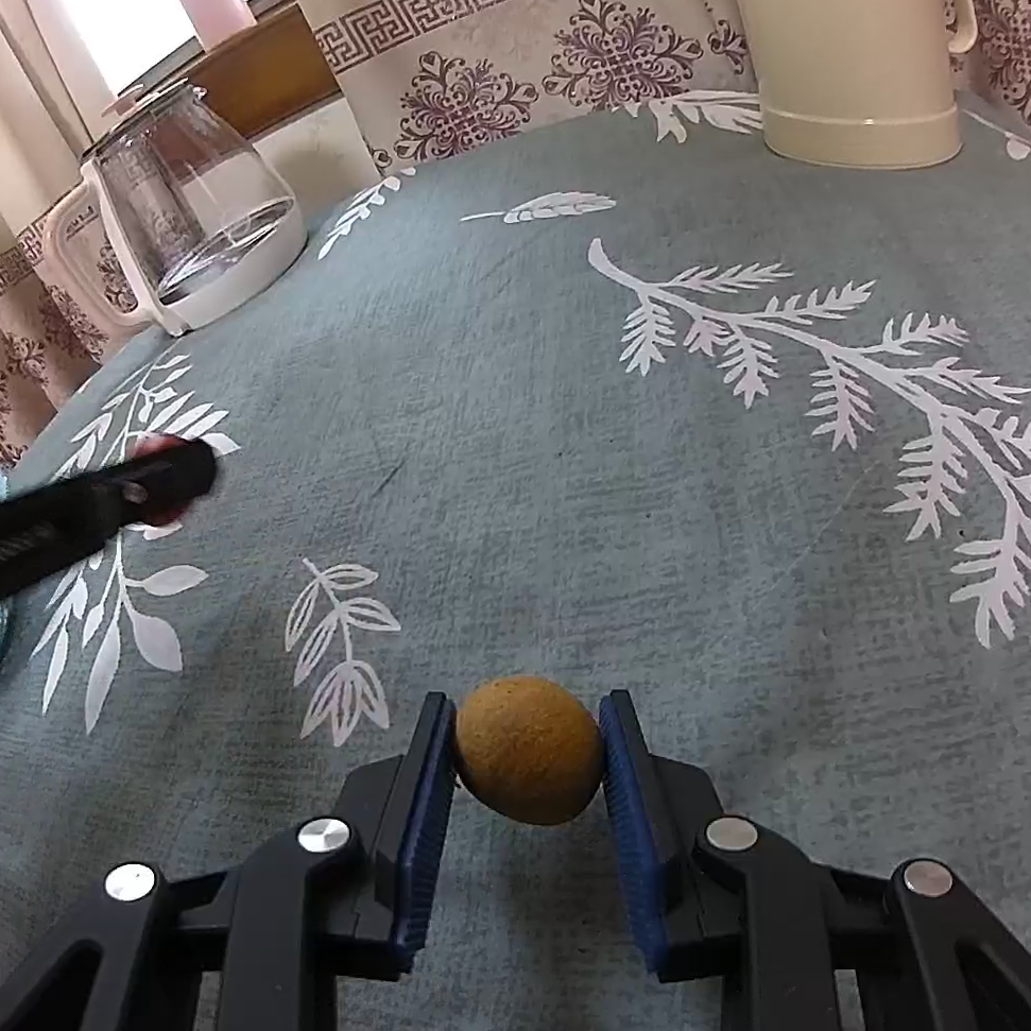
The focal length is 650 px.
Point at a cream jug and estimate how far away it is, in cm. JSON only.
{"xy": [865, 47], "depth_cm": 22.7}
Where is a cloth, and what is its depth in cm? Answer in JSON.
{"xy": [547, 411], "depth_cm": 21.4}
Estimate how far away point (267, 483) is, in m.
0.252
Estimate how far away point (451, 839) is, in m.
0.130
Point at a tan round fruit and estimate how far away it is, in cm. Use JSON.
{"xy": [530, 746], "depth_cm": 10.3}
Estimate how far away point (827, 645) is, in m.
0.130
